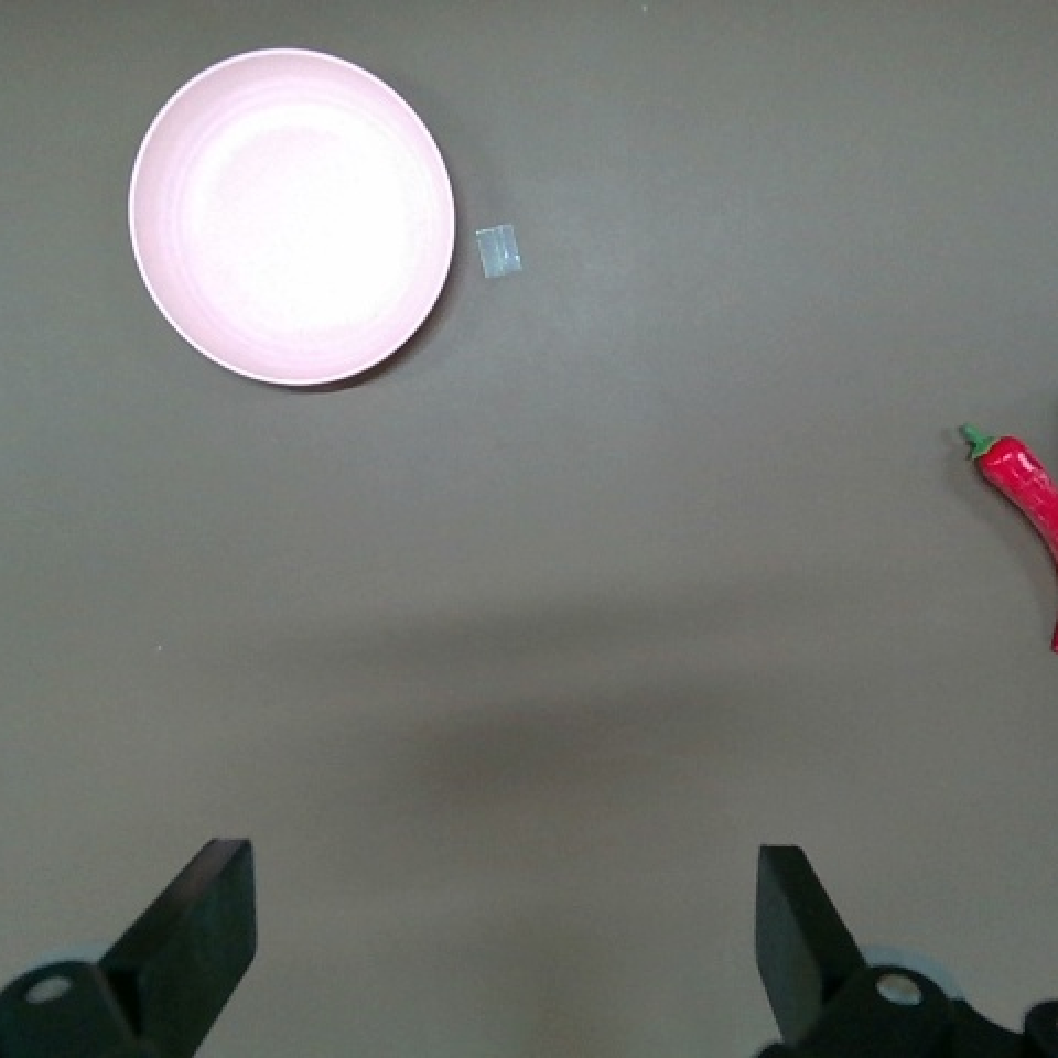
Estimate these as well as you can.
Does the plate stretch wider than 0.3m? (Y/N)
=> N
